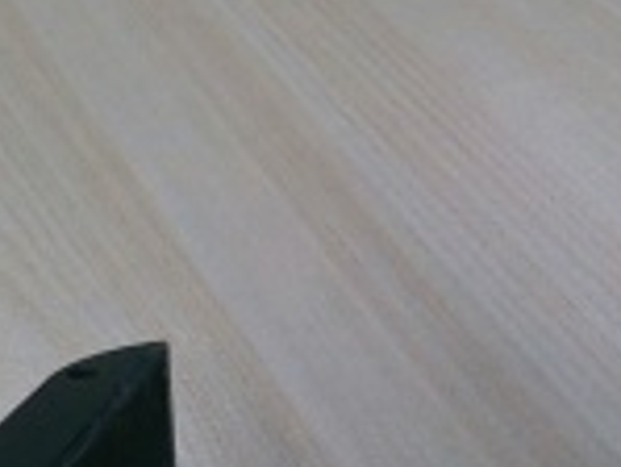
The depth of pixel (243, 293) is 5.8 in.
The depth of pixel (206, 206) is 6.3 in.
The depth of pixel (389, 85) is 6.7 in.
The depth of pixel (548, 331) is 5.2 in.
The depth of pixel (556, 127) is 6.2 in.
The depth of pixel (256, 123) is 6.7 in.
